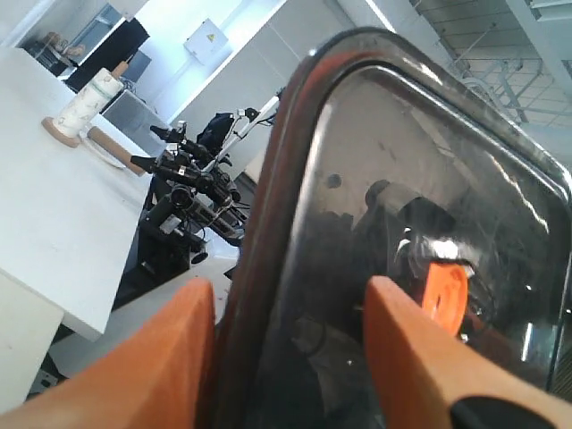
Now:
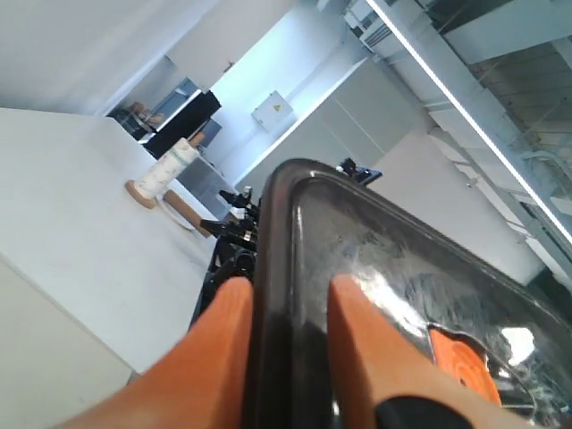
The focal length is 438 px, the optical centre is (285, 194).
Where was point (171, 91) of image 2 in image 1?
[91, 19]
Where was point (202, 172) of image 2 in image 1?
[133, 108]
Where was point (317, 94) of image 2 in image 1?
[253, 22]
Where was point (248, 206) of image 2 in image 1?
[183, 142]
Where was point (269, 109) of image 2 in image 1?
[202, 39]
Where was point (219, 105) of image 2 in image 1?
[147, 35]
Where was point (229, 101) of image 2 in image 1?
[157, 30]
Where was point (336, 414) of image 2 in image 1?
moved
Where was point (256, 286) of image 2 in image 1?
on the gripper
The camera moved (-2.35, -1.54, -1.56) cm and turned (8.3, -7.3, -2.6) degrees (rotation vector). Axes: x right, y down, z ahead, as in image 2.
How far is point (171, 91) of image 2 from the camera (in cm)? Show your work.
Same point in image 1: (91, 19)
Lens distortion: small
Without the rotation = (91, 19) rotated by (-8.3, 7.3, 2.6) degrees = (167, 88)
Shift in x = 167 - 171 = -4 px, too small to triangulate
Depth by eye ~ 518.3 cm
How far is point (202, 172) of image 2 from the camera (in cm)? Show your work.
Same point in image 1: (133, 108)
Lens distortion: small
Without the rotation = (133, 108) rotated by (-8.3, 7.3, 2.6) degrees = (198, 169)
Shift in x = 198 - 202 = -4 px, too small to triangulate
Depth by eye ~ 344.3 cm
